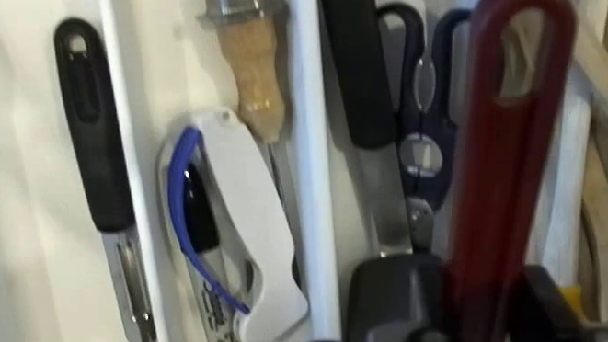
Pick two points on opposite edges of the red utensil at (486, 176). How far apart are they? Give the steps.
True span: about 1.8 cm
Endpoints: (456, 173), (540, 182)
Apparent span = sqrt((540 - 456)^2 + (182 - 173)^2) = 84 px
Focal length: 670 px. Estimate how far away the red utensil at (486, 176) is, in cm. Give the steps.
Depth = focal length * true span / apparent span = 670 * 1.8 / 84 = 14.4 cm
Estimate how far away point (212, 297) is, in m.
0.397
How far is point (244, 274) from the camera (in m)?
0.400
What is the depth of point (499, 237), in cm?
15.3
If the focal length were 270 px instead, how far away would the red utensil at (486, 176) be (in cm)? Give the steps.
Depth = focal length * true span / apparent span = 270 * 1.8 / 84 = 5.8 cm
